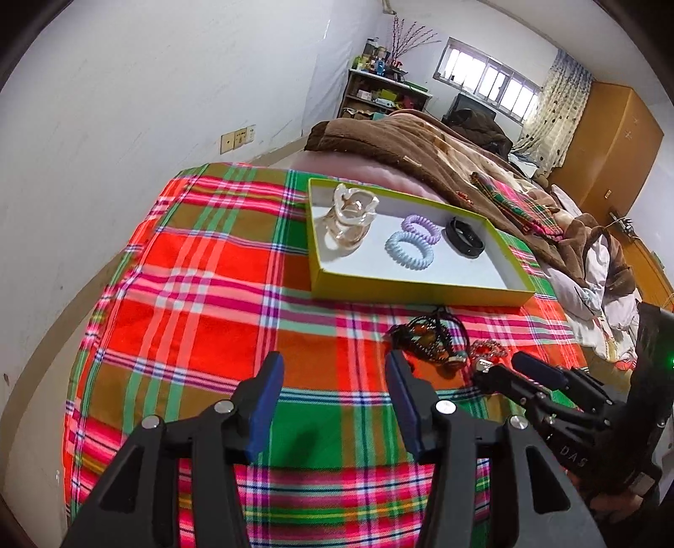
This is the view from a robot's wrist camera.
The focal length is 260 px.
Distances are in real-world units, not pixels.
| Euclidean distance the spot at pixel <496, 232> to the spot at pixel <398, 189> | 21.3 centimeters. |
| Distance (the spot at pixel <341, 425>, the spot at pixel <280, 256>) | 15.1 centimeters. |
| the spot at pixel <267, 111> observed depth | 107.8 centimeters. |
| camera range to the spot at pixel <341, 425> | 14.9 centimeters. |
| estimated depth of the spot at pixel <496, 232> | 32.6 centimeters. |
| measured depth of the spot at pixel <398, 189> | 46.8 centimeters. |
| sensor-to-spot at pixel <311, 91> distance | 133.4 centimeters. |
| line length the spot at pixel <311, 91> to the spot at pixel <267, 111> | 49.6 centimeters. |
